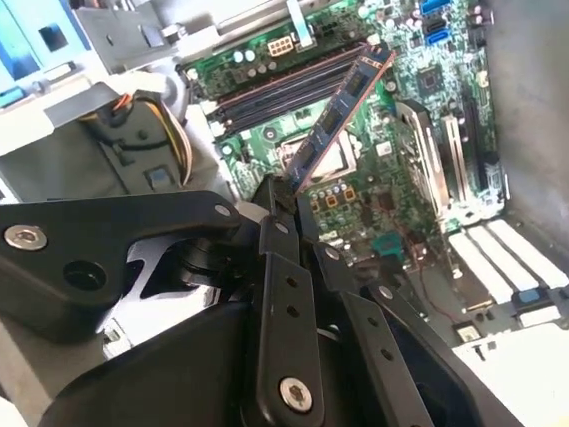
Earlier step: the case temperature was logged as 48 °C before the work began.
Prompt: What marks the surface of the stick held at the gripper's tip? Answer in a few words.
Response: A row of dark rectangular chips

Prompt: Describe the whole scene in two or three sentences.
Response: A black gripper reaches into an open computer case, holding a memory stick at its tip. Beneath it is a green circuit board with long dark slots, connectors and many small components. Some coloured wires and a blue part can be seen towards the upper left.

Prompt: Measure how far the surface at [229, 115] and the green motherboard at [401, 192] are from each other.
Response: approx. 0.184 m

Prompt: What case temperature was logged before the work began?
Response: The case temperature was logged as 48 °C.

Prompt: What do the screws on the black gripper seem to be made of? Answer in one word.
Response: Metal

Prompt: Relative to the surface at [264, 76], how far back does the green motherboard at [401, 192] sit?
Response: approx. 0.059 m

